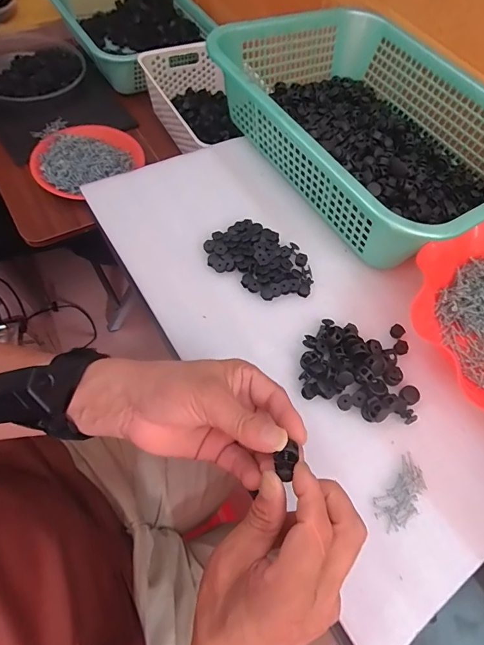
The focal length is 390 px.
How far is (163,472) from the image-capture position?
0.484m

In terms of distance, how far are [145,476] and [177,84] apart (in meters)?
0.808

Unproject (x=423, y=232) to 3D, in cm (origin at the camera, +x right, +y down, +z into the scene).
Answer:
(16.1, -7.9, 33.0)

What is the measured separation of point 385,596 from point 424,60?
625mm

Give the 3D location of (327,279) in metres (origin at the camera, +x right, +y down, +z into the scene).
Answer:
(0.095, -0.047, 0.422)

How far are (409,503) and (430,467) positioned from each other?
3.8cm

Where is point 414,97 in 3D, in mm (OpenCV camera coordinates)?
(252, -327, 537)

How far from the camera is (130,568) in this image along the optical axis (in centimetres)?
40.0

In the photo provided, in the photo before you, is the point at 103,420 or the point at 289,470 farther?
the point at 103,420

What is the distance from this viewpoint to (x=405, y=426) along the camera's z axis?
0.352 meters

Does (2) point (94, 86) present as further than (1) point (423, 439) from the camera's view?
Yes

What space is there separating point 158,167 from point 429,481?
0.449 m

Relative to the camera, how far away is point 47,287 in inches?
50.43

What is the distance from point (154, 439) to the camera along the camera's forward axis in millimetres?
301

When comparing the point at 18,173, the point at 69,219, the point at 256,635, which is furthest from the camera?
the point at 18,173

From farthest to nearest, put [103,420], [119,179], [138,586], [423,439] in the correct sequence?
[119,179] > [138,586] > [423,439] > [103,420]

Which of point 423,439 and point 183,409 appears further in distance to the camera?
point 423,439

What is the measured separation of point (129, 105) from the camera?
0.853 m

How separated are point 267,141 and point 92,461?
0.432m

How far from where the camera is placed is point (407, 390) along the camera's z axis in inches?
14.30

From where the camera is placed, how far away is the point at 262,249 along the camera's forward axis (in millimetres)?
425

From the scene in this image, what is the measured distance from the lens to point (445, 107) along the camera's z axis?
51.3 centimetres

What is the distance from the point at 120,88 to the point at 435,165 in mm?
709
